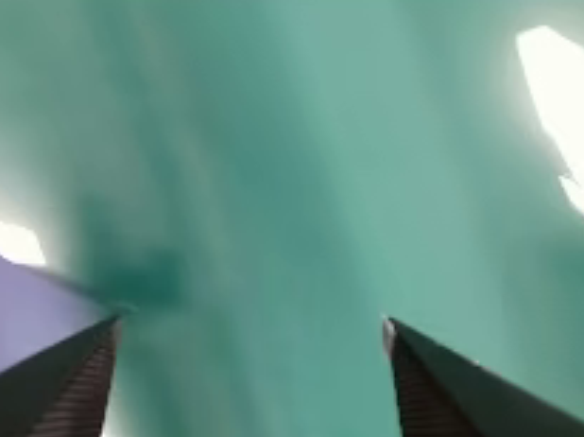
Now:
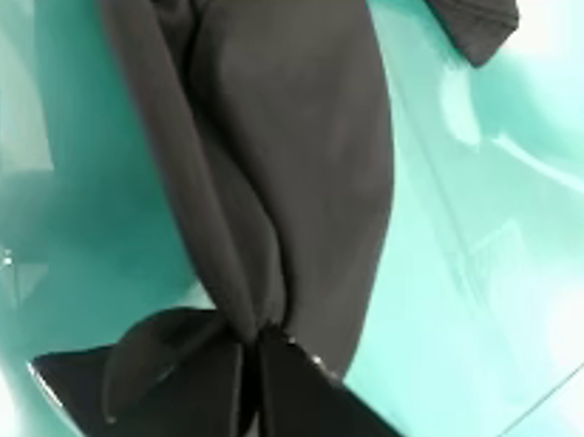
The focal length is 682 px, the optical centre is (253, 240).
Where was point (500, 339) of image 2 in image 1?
out of view
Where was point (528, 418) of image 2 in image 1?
out of view
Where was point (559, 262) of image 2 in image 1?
out of view
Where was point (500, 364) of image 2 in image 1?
out of view
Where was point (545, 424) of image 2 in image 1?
out of view
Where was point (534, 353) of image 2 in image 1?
out of view
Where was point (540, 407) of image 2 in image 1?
out of view
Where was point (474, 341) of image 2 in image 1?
out of view
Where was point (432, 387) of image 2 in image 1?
out of view
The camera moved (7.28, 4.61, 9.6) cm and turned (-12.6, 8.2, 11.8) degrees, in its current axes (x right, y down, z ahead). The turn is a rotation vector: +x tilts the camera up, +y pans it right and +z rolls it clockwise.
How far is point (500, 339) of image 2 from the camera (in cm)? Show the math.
Match in image 1: out of view, so can't triangulate
Depth: about 43.3 cm
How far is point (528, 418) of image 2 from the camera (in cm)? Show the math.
Match in image 1: out of view, so can't triangulate
Depth: about 45.1 cm
